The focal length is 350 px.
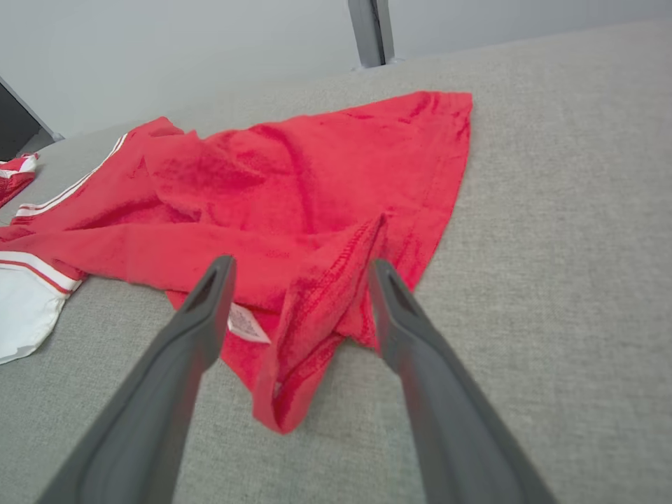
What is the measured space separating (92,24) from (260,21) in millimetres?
395

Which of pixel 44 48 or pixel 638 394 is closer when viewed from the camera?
pixel 638 394

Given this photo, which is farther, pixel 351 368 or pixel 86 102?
pixel 86 102

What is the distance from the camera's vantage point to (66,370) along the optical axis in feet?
0.71

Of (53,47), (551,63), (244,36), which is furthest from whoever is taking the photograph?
(53,47)

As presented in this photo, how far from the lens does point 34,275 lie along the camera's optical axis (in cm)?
26.9

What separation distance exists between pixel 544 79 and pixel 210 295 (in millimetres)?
307

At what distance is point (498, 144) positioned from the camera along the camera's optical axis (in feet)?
0.77

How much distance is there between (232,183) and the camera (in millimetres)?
259

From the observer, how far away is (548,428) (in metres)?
0.14

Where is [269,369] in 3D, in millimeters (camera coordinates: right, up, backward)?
(-29, -51, -145)

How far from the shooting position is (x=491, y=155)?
0.753ft

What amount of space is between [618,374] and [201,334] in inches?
6.37

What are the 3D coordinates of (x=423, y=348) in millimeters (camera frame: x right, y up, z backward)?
(19, -21, -78)

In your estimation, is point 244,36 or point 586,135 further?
point 244,36

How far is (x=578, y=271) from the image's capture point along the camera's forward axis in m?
0.17

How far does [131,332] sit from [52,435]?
0.251 feet

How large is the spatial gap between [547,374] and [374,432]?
0.252 ft

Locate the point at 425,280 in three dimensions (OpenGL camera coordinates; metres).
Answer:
(0.047, -0.015, -0.186)

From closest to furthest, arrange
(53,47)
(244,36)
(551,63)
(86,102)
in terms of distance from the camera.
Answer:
(551,63) → (244,36) → (53,47) → (86,102)

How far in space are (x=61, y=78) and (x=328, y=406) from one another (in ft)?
3.57

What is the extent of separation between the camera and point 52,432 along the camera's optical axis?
0.19 m

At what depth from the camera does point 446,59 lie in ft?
1.13
